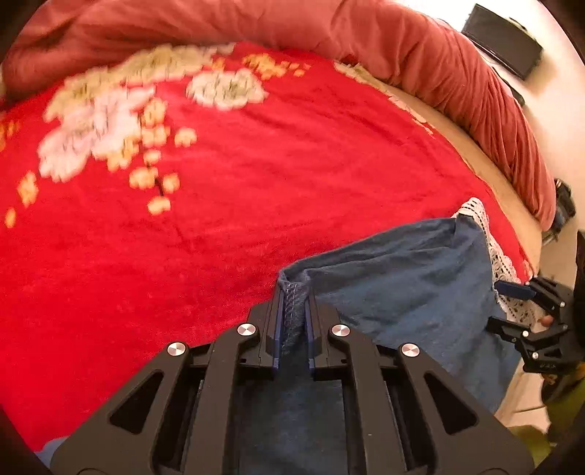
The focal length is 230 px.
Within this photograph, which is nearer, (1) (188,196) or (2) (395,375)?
(2) (395,375)

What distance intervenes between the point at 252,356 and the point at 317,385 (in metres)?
0.05

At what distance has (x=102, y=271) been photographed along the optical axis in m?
0.10

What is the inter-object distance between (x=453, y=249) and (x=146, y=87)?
1.302 feet

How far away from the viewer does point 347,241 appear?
0.16 m

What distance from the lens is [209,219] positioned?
139 millimetres

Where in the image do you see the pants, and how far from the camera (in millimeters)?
(395, 277), 142 millimeters

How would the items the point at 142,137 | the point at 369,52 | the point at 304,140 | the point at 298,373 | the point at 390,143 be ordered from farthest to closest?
the point at 369,52 → the point at 390,143 → the point at 304,140 → the point at 142,137 → the point at 298,373

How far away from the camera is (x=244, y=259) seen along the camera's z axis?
0.430 feet

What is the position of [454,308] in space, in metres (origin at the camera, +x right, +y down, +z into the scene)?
(0.119, 0.055, 0.126)

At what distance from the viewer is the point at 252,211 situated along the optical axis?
15.1 cm

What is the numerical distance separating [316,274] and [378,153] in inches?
7.33

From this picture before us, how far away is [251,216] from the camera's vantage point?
149 mm

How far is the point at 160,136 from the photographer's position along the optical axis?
0.542 feet

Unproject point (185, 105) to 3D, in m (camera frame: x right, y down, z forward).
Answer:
(-0.115, -0.139, 0.197)

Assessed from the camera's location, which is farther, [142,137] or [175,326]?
[142,137]

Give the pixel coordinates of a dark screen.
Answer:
(501, 48)

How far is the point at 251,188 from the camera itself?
0.16m

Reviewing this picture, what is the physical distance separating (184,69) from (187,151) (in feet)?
0.68
